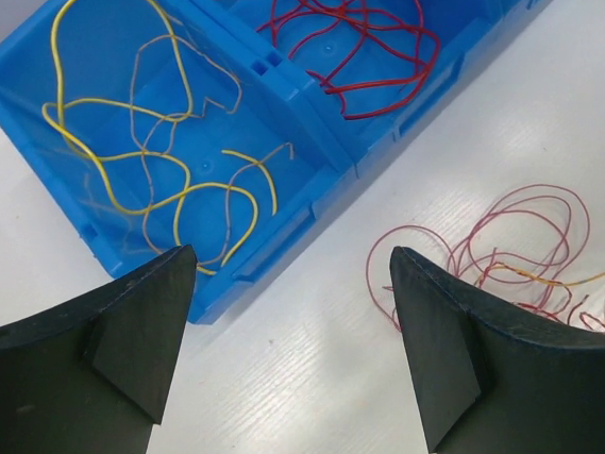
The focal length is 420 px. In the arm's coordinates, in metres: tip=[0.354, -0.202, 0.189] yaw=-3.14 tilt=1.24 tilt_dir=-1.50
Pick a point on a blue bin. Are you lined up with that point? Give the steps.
Blue bin: pixel (107, 24)
Where the gripper would land, going straight down: (346, 308)
Gap right in the image ~ -0.172 m
Gap up in the image ~ 0.215 m
Image right, in the arm's axes = (cos(yaw), sin(yaw)) = (cos(-3.14), sin(-3.14)) = (-1.000, -0.002)
Image up, in the arm's axes = (-sin(yaw), cos(yaw)) = (0.002, -1.000)
Move = gap right * image right + gap up * image up = -0.172 * (-1.000, -0.002) + 0.215 * (0.002, -1.000) = (0.172, -0.215) m
New position = tip + move = (0.354, -0.202) + (0.172, -0.215) = (0.526, -0.417) m
Distance to move = sqrt(0.172**2 + (-0.215)**2) = 0.275 m
Lined up (within 0.02 m)? 0.275 >= 0.02, so no
